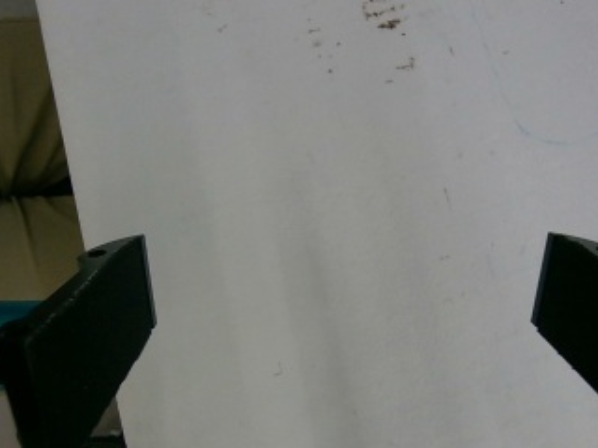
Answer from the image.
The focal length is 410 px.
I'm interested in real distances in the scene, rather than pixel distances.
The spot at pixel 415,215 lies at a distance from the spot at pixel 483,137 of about seven centimetres.
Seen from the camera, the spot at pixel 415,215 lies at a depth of twenty-seven centimetres.
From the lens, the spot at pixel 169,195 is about twenty-seven centimetres away.
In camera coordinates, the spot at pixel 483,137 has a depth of twenty-eight centimetres.
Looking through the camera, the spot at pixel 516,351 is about twenty-six centimetres away.
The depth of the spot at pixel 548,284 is nine centimetres.
